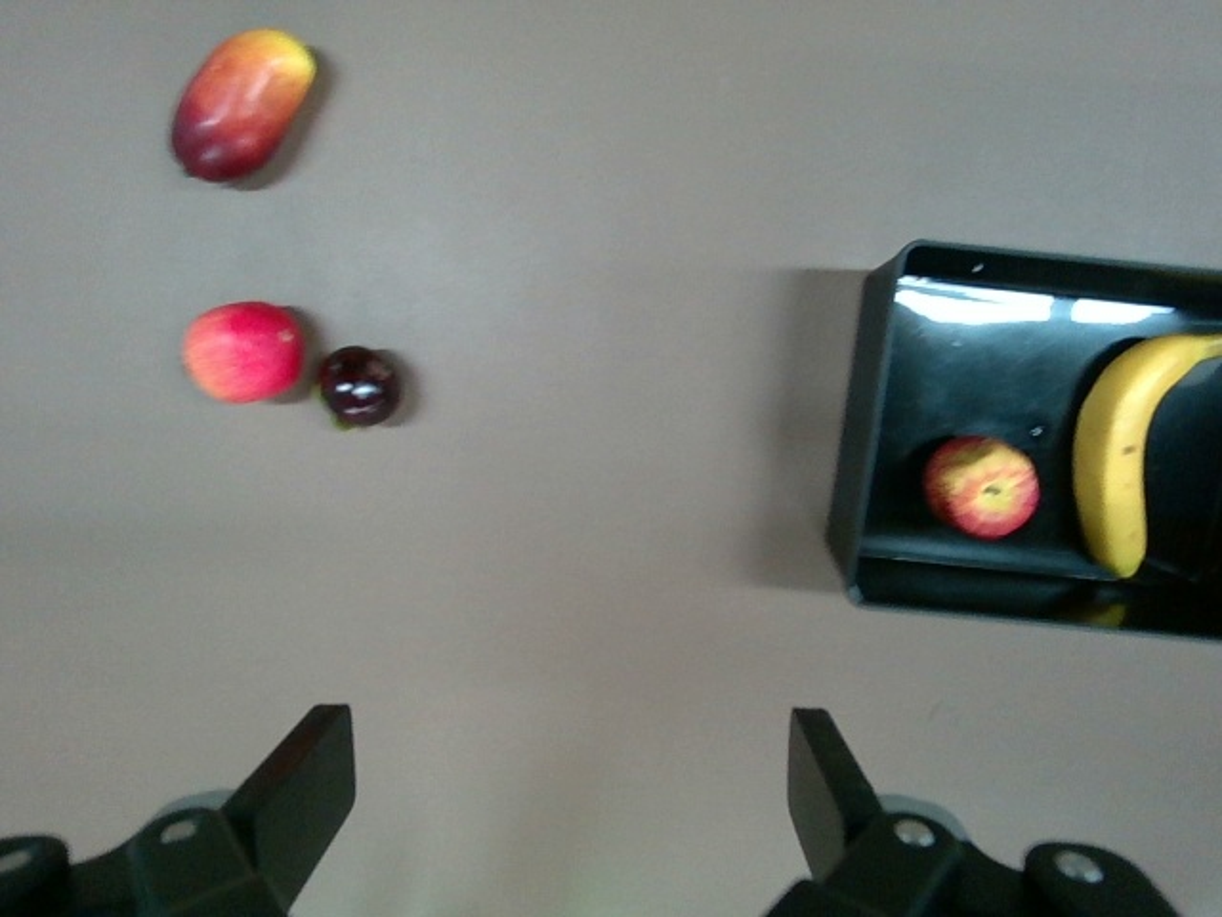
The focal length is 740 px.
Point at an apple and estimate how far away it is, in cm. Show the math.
Position in the image: (984, 488)
Opposite edges: (959, 530), (1003, 442)
Span in the image = √((1003 − 959)² + (530 − 442)²) = 98 px
Physical span ≈ 7.0 cm
Depth = focal length × physical span ÷ span in the image = 740 × 7.0 ÷ 98 = 52.9 cm
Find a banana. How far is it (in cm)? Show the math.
Position in the image: (1125, 449)
Opposite edges: (1088, 547), (1168, 334)
Span in the image = √((1168 − 1088)² + (547 − 334)²) = 228 px
Physical span ≈ 16.7 cm
Depth = focal length × physical span ÷ span in the image = 740 × 16.7 ÷ 228 = 54.2 cm
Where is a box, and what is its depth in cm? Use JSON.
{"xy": [869, 449], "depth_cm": 48.2}
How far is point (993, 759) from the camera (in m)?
0.619
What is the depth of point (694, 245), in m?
0.558
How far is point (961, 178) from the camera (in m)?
0.545
